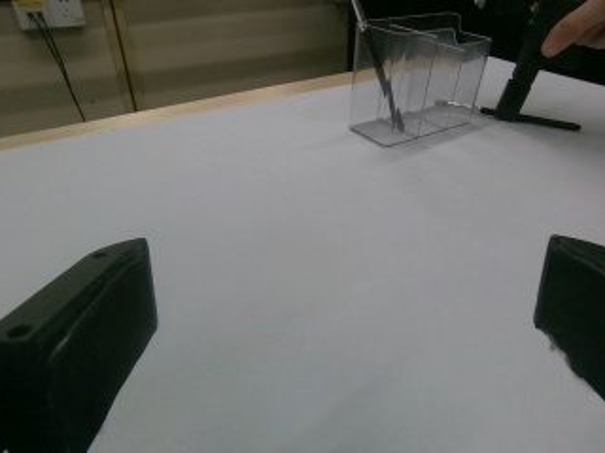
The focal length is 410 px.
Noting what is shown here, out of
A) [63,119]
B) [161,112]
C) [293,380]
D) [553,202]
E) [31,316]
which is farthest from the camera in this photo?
[63,119]

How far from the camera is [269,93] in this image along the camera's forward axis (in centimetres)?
57.1

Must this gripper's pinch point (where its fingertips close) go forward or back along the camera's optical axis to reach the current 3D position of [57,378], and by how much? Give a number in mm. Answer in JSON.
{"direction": "back", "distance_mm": 54}

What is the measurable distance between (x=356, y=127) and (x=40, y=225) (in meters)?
0.283

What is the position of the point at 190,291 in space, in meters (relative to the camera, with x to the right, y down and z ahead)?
(-0.063, 0.036, 0.229)

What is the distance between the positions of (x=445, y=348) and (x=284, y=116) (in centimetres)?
31.4

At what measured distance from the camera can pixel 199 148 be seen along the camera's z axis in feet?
1.230

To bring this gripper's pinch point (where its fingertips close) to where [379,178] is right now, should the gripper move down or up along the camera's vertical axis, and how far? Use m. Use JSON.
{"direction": "up", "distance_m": 0.046}

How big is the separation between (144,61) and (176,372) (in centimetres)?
144.2

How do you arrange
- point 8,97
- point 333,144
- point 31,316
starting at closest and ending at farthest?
point 31,316 < point 333,144 < point 8,97

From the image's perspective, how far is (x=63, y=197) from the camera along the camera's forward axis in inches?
11.94

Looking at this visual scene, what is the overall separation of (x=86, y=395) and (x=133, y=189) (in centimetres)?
27.2

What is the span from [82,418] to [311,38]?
181.1cm

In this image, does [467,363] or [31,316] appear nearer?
[31,316]

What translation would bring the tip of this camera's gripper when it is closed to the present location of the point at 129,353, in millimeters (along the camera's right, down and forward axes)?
(-45, 19, -32)

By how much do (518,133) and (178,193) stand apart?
342mm

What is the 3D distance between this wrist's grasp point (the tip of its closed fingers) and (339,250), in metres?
0.150

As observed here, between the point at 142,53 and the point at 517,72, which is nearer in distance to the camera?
the point at 517,72

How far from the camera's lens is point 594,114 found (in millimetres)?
471

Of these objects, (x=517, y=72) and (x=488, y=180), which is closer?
(x=488, y=180)

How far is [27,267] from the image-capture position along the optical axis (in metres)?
0.241

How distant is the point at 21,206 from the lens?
291 millimetres

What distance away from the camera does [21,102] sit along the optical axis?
4.036ft

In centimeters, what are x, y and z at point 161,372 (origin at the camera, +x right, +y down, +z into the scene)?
(-6.4, 6.7, 18.6)

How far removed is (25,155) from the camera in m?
0.354

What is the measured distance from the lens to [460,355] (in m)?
0.198

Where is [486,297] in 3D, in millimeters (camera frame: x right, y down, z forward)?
(104, 40, 231)
